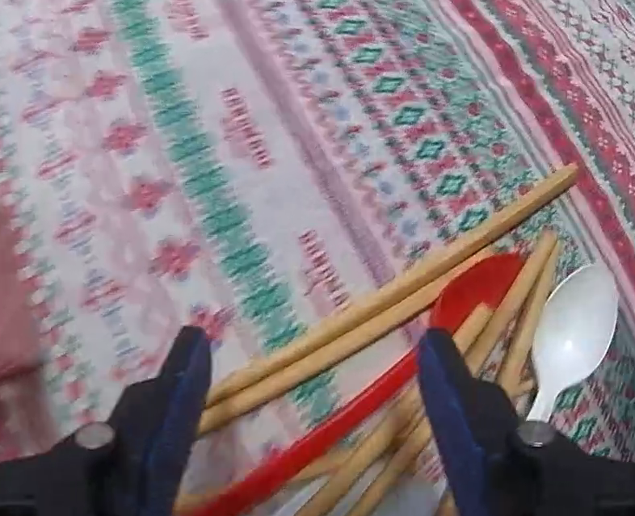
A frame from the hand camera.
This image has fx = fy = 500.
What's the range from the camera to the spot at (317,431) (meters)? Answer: ~0.163 meters
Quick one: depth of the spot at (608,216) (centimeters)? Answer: ~20.3 centimeters
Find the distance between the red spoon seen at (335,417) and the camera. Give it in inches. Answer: ~6.5 inches
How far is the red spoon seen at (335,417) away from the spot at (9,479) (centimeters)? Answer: ~11.5 centimeters
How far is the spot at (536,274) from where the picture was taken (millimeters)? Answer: ~185 millimeters
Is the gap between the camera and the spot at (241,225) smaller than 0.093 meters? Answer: nope
